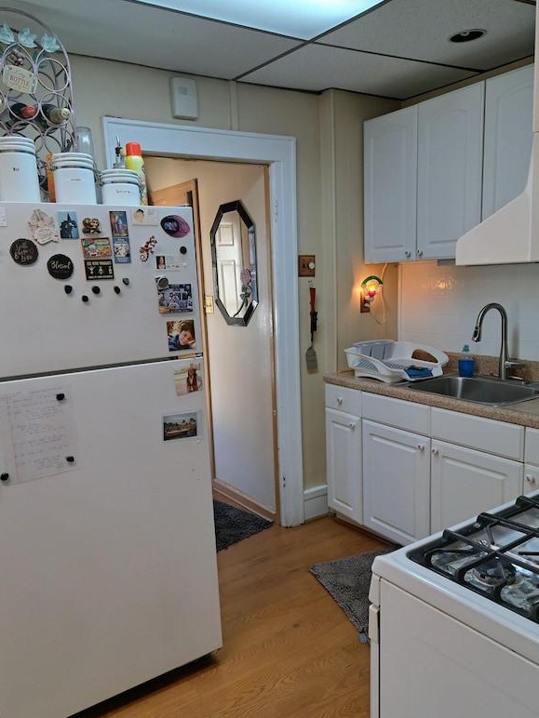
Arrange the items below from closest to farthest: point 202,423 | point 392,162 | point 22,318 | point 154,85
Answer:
point 22,318 → point 202,423 → point 154,85 → point 392,162

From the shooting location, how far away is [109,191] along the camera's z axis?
1949 mm

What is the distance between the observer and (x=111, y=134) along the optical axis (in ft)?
8.09

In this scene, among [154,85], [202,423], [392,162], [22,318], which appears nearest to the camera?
[22,318]

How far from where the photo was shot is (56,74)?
7.09 feet

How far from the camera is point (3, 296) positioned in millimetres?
1679

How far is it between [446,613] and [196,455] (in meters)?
1.22

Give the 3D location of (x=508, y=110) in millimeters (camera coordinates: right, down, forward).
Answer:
(1037, -1079, 2495)

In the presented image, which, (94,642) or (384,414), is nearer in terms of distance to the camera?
(94,642)

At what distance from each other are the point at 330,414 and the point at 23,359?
6.21 ft

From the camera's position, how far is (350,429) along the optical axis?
3.09m

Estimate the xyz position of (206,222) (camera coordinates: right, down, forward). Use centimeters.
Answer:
(-42, -91, 380)

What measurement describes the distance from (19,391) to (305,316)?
184 centimetres

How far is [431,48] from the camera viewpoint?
248cm

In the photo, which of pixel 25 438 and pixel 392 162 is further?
pixel 392 162

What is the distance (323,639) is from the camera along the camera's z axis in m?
2.33

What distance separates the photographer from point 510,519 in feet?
4.26

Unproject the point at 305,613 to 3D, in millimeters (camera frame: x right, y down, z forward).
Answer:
(162, 1136, 2506)

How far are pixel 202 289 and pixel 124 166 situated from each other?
1850 mm

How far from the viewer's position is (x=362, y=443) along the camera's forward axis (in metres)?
3.03

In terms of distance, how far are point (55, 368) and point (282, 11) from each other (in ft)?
4.95

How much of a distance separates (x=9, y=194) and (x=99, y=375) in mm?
622

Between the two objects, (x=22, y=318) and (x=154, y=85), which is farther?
(x=154, y=85)
